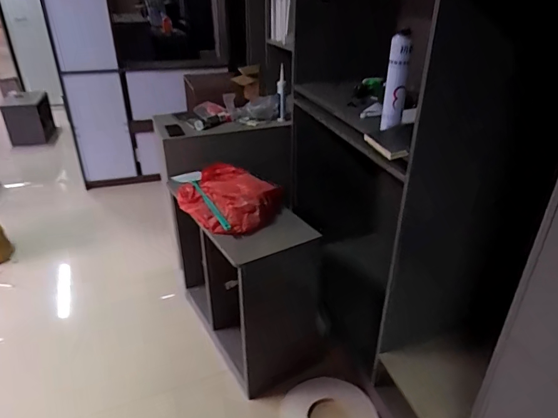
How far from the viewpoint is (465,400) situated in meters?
1.312

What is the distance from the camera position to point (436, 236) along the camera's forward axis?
1.608 metres

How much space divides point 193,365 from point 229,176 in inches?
32.91

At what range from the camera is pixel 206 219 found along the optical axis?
1.464 m

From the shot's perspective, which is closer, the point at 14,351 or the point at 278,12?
the point at 14,351

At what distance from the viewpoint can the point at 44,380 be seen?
189.6 cm

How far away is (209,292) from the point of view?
1934mm

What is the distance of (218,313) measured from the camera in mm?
1823

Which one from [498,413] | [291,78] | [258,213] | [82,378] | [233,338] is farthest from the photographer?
[291,78]

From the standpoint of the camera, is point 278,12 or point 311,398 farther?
point 278,12

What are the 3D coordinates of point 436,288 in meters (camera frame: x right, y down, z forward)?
(0.644, 0.323, 1.667)

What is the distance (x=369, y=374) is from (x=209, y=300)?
0.785 m

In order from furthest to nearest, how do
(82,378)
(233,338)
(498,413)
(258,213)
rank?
(82,378) > (233,338) > (258,213) > (498,413)

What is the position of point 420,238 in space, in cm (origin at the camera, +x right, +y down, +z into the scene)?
(56.4, 11.9, 163.4)

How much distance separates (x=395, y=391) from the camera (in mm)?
1527

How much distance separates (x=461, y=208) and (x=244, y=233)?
813mm

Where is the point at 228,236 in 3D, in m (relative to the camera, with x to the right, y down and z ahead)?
(-0.180, 0.098, 1.442)

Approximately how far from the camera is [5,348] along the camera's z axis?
1.897 meters

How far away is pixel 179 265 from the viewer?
2.325 m

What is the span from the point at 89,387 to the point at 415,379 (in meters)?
1.464

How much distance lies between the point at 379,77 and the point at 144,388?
1.788 meters

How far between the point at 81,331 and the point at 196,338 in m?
0.633

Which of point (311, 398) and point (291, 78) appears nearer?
point (311, 398)
